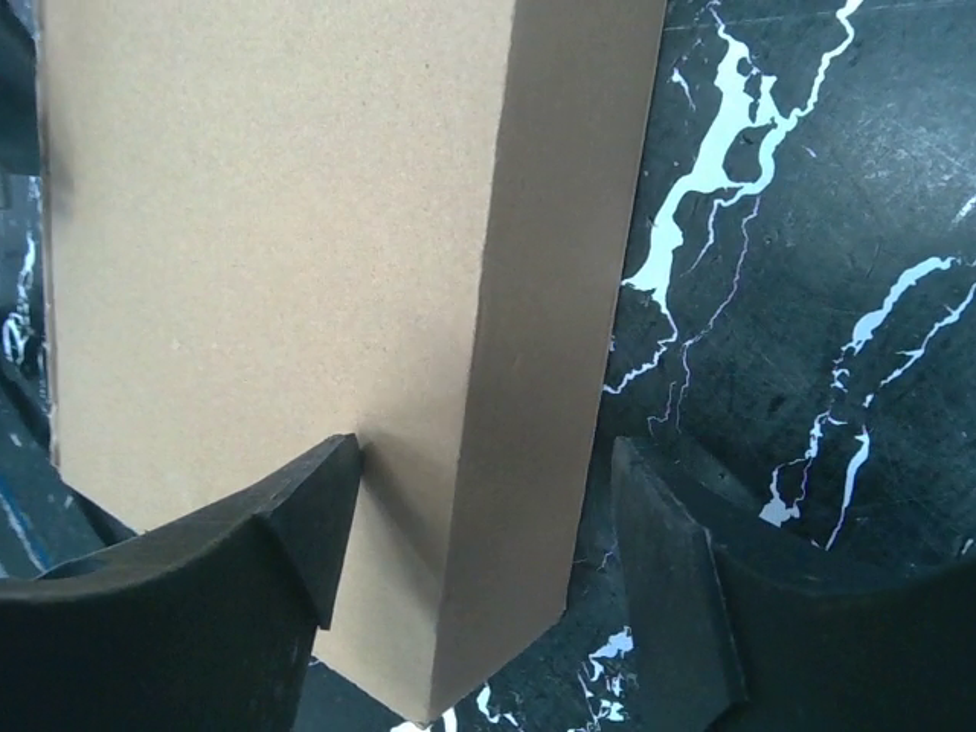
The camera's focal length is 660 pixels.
Q: From the tips of the fingers, how far forward along the approach axis is the cardboard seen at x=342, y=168 in inches? Number only.
A: 1.7
Q: Does the direction the gripper faces take it within 1.6 inches of the cardboard?
A: Nope
